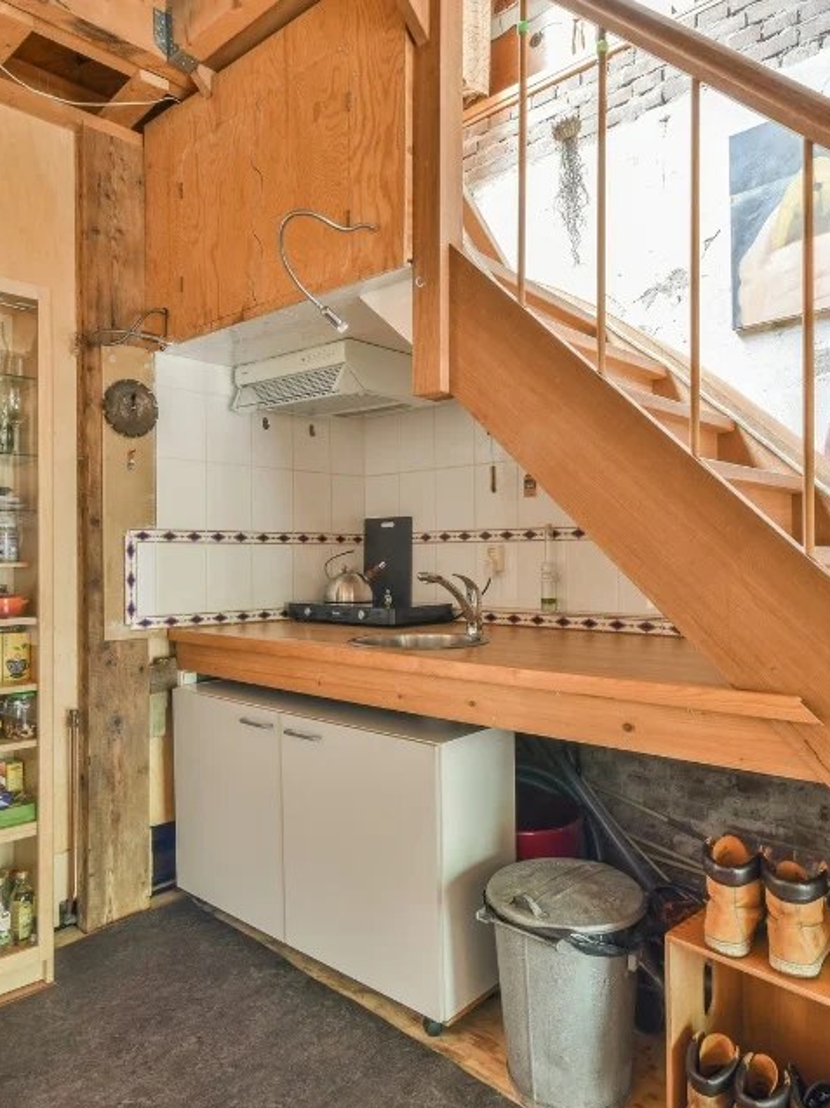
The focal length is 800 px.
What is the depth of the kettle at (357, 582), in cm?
304.3
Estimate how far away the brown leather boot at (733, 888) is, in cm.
160.8
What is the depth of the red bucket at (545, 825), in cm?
245.0
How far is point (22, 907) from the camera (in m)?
2.375
